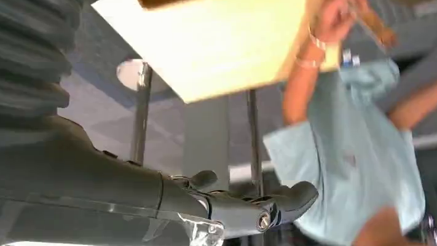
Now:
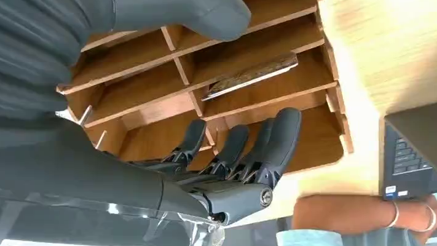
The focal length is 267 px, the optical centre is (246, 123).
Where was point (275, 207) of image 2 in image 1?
[249, 73]
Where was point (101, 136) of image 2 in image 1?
out of view
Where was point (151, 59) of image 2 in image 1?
out of view
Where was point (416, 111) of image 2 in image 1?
out of view
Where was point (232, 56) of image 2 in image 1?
out of view
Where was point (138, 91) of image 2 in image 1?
out of view
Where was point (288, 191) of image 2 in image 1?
[260, 54]
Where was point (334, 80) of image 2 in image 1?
out of view
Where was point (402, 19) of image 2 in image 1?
out of view
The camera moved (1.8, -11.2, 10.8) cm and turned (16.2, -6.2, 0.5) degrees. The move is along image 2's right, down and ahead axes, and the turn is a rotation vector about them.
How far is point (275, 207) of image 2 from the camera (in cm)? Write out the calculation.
Match in image 1: (249, 73)
Lens distortion: small
Corrected for the turn = (249, 73) rotated by (-16.2, 6.2, -0.5) degrees = (278, 149)
Parallax in y = 149 − 207 = -58 px
Pixels from centre = 149 − 123 = 26 px
Depth = (focal length × move down − pixels from centre × move ahead) ÷ parallax = (267 × (-11.2) − 26 × 10.8) ÷ (-58) = (-2990.4 − 280.8) ÷ (-58) = -3271.2 ÷ (-58) = 56.4 cm
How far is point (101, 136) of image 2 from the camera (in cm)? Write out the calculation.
Match in image 1: out of view, so can't triangulate
Depth by eye ≈ 23.7 cm
